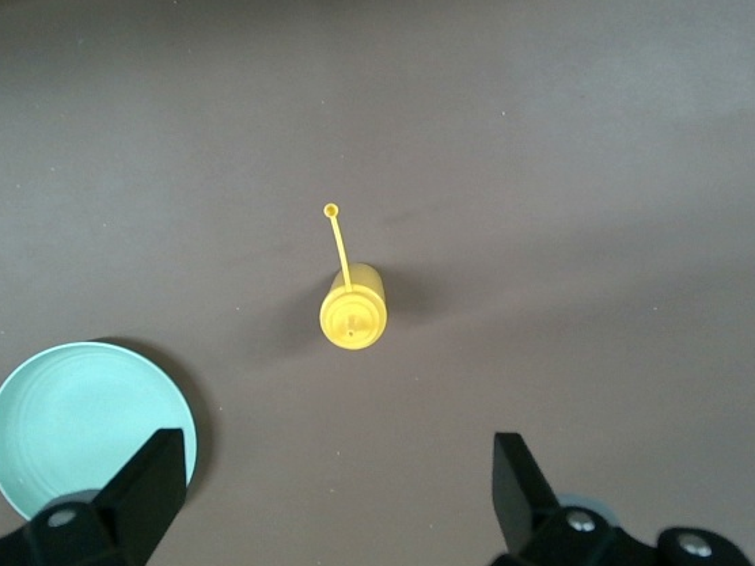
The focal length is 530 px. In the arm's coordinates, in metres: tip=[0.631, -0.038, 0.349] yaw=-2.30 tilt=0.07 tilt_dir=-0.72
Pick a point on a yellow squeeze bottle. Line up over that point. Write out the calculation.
Yellow squeeze bottle: pixel (355, 304)
Where the gripper would land: (360, 324)
Gap right in the image: about -0.004 m
Gap up in the image: about 0.013 m
Image right, in the arm's axes = (cos(yaw), sin(yaw)) = (cos(-2.30), sin(-2.30)) = (-0.666, -0.746)
Image up, in the arm's axes = (-sin(yaw), cos(yaw)) = (0.746, -0.666)
Move = gap right * image right + gap up * image up = -0.004 * (-0.666, -0.746) + 0.013 * (0.746, -0.666) = (0.012, -0.006) m
New position = tip + move = (0.631, -0.038) + (0.012, -0.006) = (0.643, -0.044) m
Distance to move = sqrt(0.012^2 + (-0.006)^2) = 0.013 m
Lined up already (within 0.02 m)? 0.013 < 0.02, so yes
